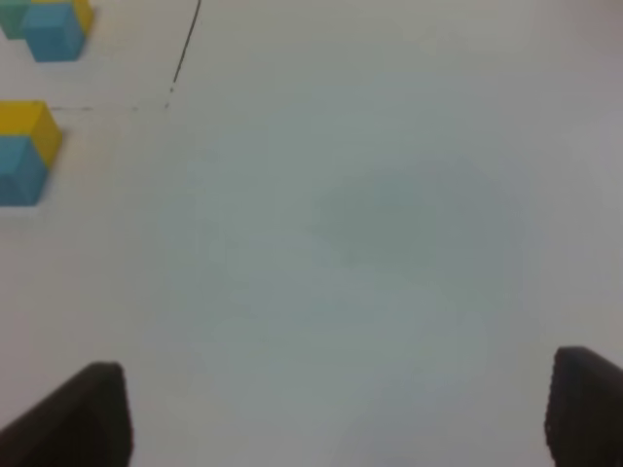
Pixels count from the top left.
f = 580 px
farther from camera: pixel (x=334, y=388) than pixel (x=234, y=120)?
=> nope
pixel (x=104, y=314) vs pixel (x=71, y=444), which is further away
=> pixel (x=104, y=314)
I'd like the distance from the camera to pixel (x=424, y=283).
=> roughly 34.0 centimetres
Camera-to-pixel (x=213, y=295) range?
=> roughly 34.1 centimetres
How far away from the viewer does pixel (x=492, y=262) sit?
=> roughly 34.8 centimetres
